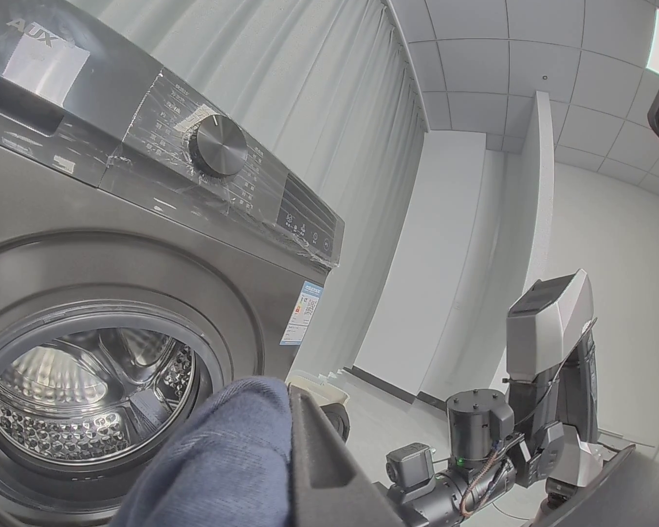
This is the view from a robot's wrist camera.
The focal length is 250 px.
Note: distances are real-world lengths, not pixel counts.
dist the point at (453, 382) to the point at (123, 190)? Reply in plain English. They're about 284.1 centimeters apart.
Can you tell how far the point at (328, 102) is from the camera? Reply in plain English. Close to 116.7 centimeters.
If I'm looking through this camera, how far away is the point at (325, 113)? Reply in plain English. Approximately 116.5 centimeters.
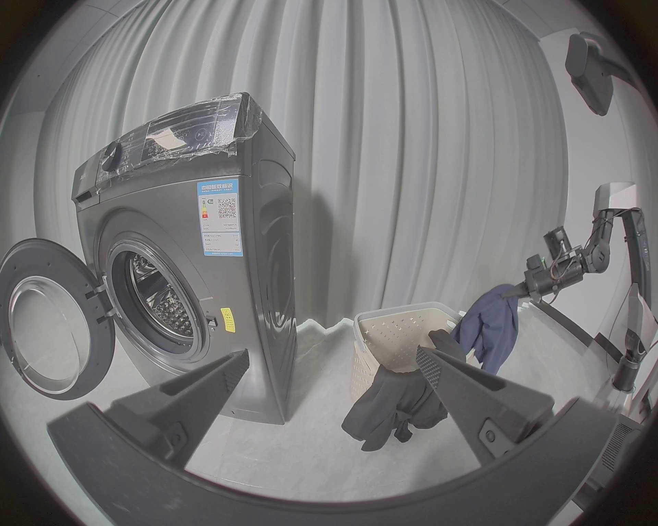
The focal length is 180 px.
dist the point at (256, 317) to the point at (454, 136)? Reply in plain English. They're about 109.0 centimeters apart.
Can you tell how far the point at (209, 267) is from the camera? Reply in plain English. Close to 25.2 centimeters.
If I'm looking through this camera, how far away is the point at (395, 140)? Reply in plain English. Approximately 62.9 centimeters.
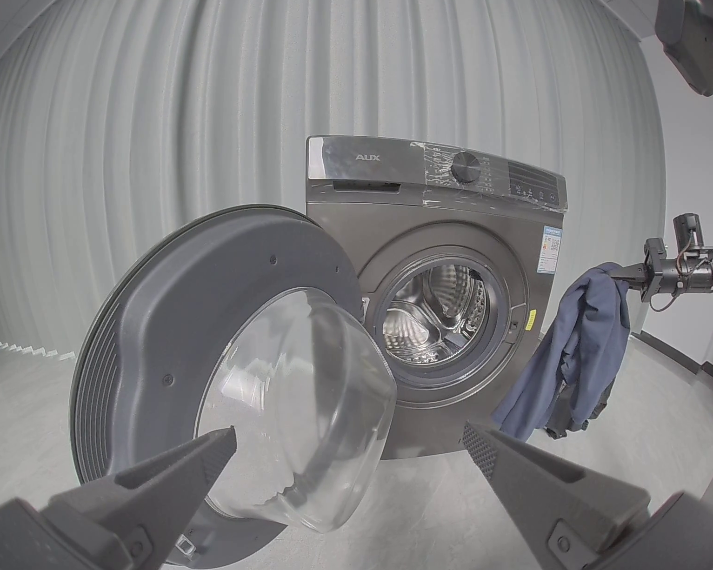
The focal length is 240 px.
dist the point at (410, 156) to the point at (354, 174)? Reply in plain English. They're about 11.0 centimeters apart.
Can you tell how far the point at (354, 174) is from the camera? Reply in plain English. Close to 41.2 centimeters.
If I'm looking through this camera, how far away is the point at (215, 235)? Reply in plain English. Approximately 16.1 centimeters.
